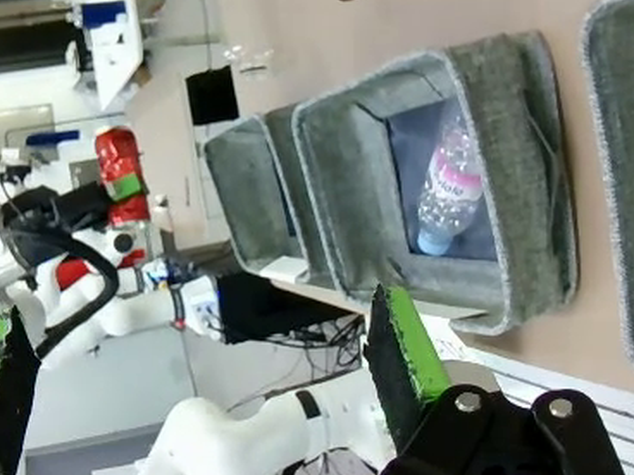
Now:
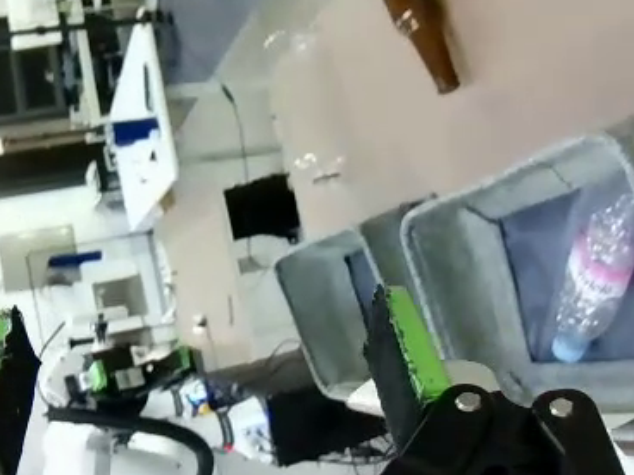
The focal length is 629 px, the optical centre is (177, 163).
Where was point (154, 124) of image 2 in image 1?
[121, 8]
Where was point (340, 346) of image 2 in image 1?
[261, 226]
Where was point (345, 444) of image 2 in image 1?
[289, 328]
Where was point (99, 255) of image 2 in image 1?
[76, 135]
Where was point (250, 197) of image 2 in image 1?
[209, 84]
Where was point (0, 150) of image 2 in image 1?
out of view
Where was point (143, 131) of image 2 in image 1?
[111, 15]
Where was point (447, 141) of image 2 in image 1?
[351, 44]
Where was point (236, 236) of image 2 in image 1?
[196, 122]
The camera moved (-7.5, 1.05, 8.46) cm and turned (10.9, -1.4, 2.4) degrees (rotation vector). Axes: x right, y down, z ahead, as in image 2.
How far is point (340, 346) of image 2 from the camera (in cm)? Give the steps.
In image 1: (261, 226)
Lens distortion: too large to triangulate
Estimated depth ≈ 88.8 cm
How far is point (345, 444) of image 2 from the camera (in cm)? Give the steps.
In image 1: (289, 328)
Lens distortion: too large to triangulate
Estimated depth ≈ 176.3 cm
